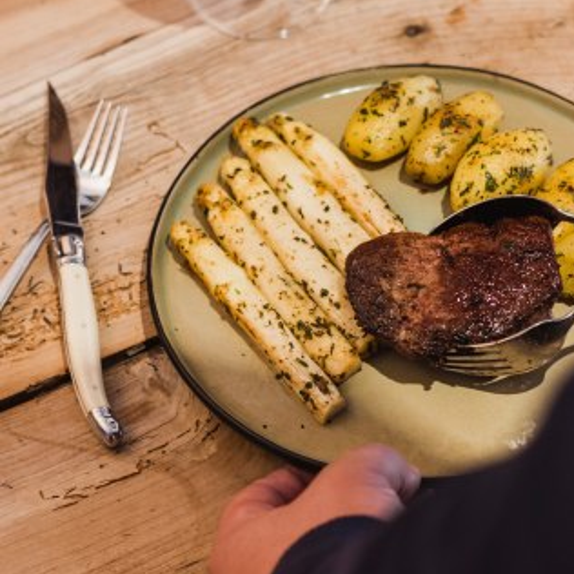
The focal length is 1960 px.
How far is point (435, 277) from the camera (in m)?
0.938
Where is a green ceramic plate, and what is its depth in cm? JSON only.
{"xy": [385, 378], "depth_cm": 93.9}
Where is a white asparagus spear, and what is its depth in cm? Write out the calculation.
Location: (257, 320)
Endpoints: (175, 222), (333, 415)
Span in pixels = √((333 - 175)² + (415 - 222)²) = 249 px
True span ≈ 12.0 cm
Depth = focal length · true span / span in pixels = 1960 · 12.0 / 249 = 94.5 cm
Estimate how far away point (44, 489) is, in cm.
92.0
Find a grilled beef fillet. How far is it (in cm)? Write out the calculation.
Location: (453, 284)
Endpoints: (351, 302), (556, 266)
Span in pixels = √((556 - 351)² + (302 - 266)²) = 208 px
True span ≈ 9.9 cm
Depth = focal length · true span / span in pixels = 1960 · 9.9 / 208 = 93.3 cm
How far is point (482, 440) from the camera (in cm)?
91.8
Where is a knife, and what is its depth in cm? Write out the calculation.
Location: (75, 277)
Endpoints: (49, 84), (111, 447)
Span in pixels = √((111 - 49)² + (447 - 84)²) = 368 px
True span ≈ 18.2 cm
Depth = focal length · true span / span in pixels = 1960 · 18.2 / 368 = 96.9 cm
